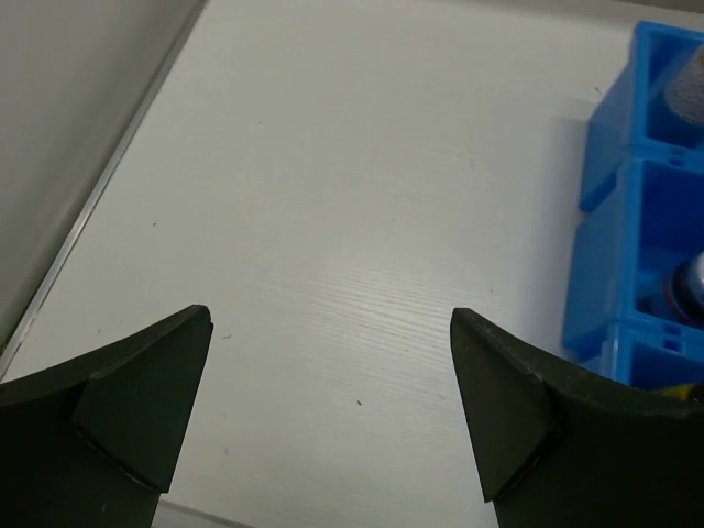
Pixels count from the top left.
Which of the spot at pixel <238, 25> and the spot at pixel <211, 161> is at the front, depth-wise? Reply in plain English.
The spot at pixel <211, 161> is closer.
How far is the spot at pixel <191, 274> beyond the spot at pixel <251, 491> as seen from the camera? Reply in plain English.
The gap is 73mm.
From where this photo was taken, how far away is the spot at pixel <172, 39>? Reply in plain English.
It's about 571mm away.
